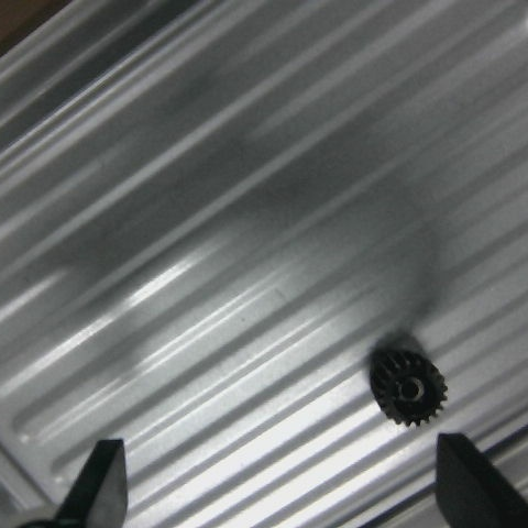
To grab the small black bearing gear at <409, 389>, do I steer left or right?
Right, as far as I can tell.
